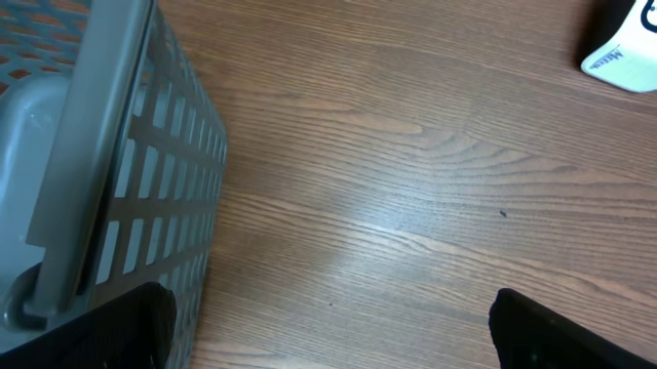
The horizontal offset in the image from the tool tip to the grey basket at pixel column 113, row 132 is 6.9 centimeters left.
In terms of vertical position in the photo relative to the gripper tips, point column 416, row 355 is further down.
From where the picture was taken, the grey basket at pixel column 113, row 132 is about 10.6 centimeters away.
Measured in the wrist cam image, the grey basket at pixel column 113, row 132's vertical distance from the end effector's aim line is 4.1 centimeters up.
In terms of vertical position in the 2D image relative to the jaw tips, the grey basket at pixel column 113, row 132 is further up.
